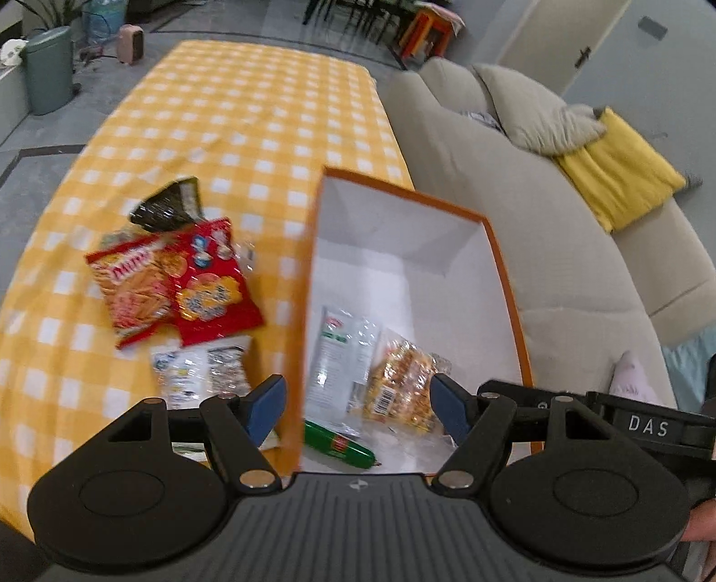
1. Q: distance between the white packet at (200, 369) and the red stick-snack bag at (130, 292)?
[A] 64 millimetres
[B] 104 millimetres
[B] 104 millimetres
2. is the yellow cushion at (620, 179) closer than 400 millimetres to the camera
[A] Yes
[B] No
[B] No
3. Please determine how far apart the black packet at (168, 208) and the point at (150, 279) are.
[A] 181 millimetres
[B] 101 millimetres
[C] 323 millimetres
[B] 101 millimetres
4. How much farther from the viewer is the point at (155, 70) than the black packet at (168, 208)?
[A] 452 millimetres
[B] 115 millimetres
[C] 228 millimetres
[C] 228 millimetres
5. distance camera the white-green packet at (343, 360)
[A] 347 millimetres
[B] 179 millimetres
[A] 347 millimetres
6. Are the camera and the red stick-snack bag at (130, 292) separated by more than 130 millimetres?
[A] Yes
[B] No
[A] Yes
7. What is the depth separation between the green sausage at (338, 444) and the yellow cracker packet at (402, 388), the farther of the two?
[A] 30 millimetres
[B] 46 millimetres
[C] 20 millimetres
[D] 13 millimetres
[B] 46 millimetres
